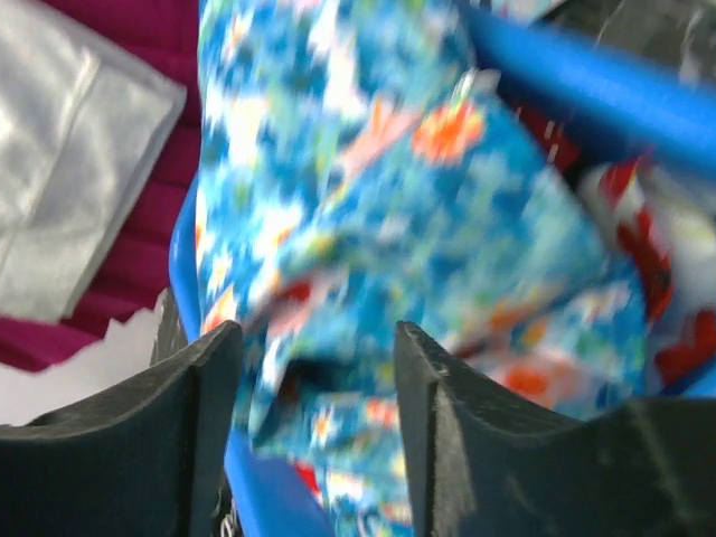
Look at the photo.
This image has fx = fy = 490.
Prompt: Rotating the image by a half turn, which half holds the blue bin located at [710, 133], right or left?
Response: left

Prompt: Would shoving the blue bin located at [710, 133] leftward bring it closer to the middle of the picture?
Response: yes

